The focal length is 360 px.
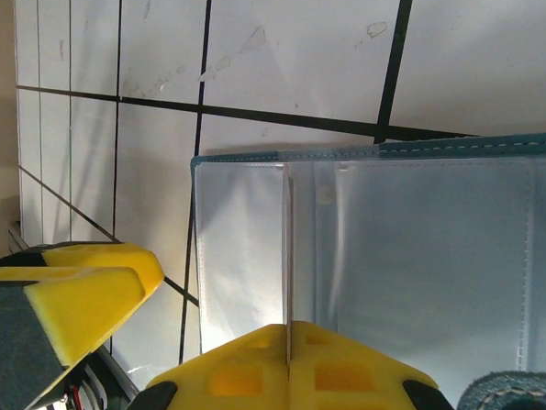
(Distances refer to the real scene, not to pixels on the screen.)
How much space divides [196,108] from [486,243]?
0.142 m

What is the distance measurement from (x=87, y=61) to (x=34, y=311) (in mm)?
217

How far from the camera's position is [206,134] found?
0.176 metres

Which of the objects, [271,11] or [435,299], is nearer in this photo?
[435,299]

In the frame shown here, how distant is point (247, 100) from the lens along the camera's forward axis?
0.505 ft

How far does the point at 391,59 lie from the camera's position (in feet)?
0.353

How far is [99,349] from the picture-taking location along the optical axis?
307 mm

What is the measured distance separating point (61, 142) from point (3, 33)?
270 mm

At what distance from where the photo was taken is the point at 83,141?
0.298m

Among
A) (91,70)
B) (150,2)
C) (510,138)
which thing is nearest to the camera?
(510,138)

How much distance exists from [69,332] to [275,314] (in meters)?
0.078

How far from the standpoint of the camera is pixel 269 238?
139 mm

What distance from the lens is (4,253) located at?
1.837 feet

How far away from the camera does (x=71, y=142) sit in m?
0.323

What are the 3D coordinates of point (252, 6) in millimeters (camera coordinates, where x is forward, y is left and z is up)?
(148, 8, 81)

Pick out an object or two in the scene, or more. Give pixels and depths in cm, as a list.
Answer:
- sleeves (426, 262): 9.8 cm

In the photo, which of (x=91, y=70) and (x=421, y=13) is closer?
(x=421, y=13)

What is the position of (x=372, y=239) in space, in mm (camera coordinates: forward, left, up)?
(110, -30, -11)
